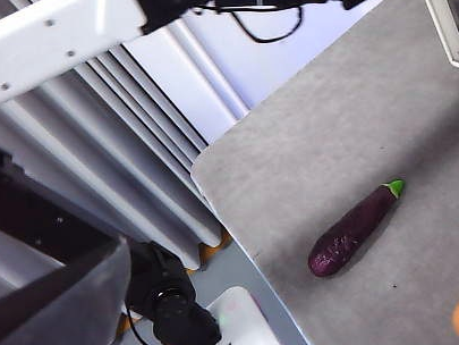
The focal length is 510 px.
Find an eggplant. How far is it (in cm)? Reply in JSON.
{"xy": [338, 244], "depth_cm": 62.7}
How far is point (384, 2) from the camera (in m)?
1.040
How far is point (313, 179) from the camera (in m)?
0.779
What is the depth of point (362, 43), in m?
0.975
